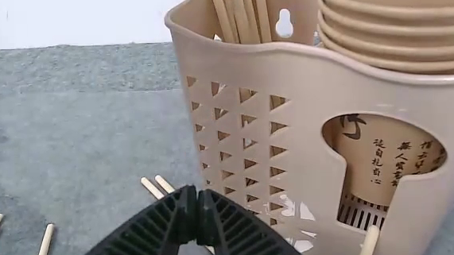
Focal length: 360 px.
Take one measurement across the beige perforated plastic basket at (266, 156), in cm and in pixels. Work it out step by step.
Physical span ≈ 14.0 cm
Opposite edges: (176, 53), (451, 204)
Span in the image = √((451 − 176)² + (204 − 53)²) = 314 px
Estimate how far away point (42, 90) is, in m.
0.437
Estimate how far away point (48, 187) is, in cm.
31.7
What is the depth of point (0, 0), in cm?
49.2
